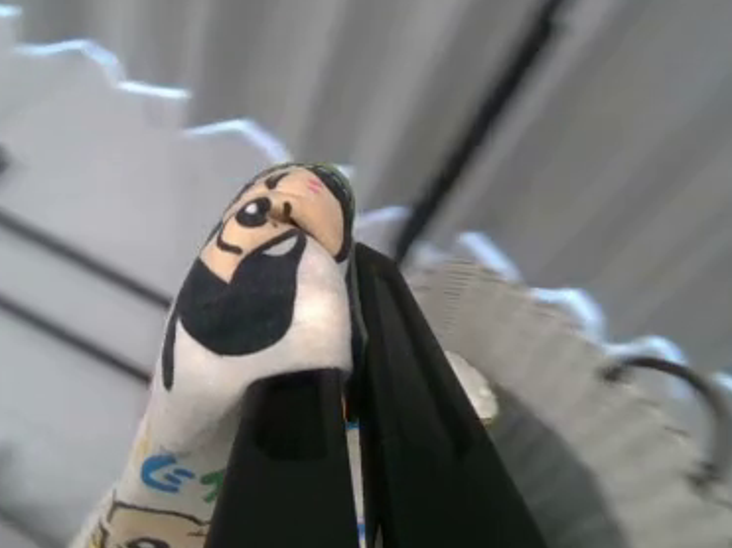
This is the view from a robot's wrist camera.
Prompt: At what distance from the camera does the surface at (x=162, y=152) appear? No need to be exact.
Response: 52 in

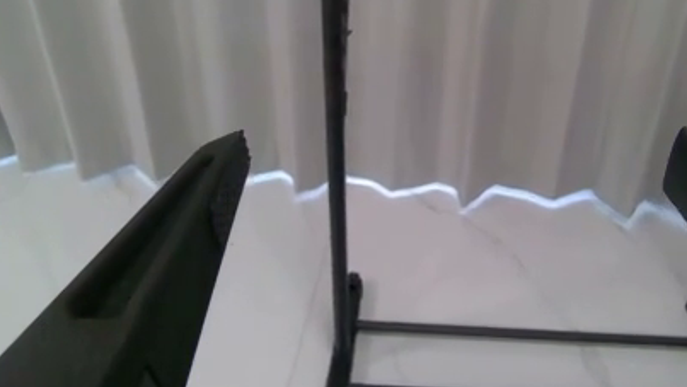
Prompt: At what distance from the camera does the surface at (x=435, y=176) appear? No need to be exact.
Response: 57 in

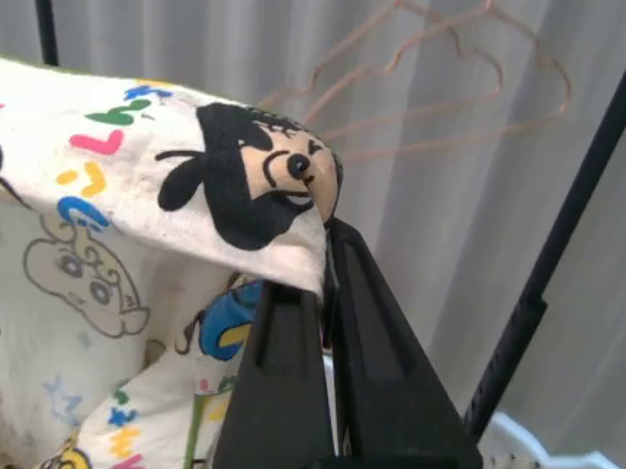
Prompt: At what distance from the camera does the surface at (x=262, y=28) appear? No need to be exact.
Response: 44 in

